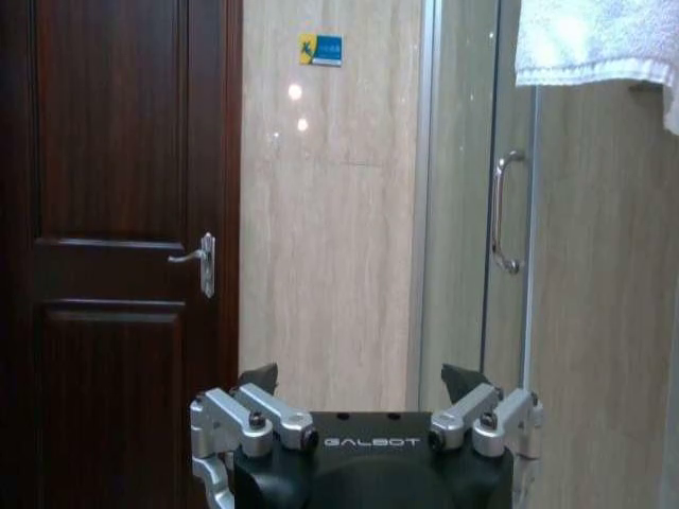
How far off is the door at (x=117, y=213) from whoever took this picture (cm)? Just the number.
106.0

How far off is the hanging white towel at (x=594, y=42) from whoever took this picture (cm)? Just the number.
39.9

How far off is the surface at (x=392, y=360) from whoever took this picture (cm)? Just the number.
104.9

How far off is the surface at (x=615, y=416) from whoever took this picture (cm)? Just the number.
111.4

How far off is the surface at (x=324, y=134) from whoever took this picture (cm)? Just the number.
100.5

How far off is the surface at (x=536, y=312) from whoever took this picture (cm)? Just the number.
107.1

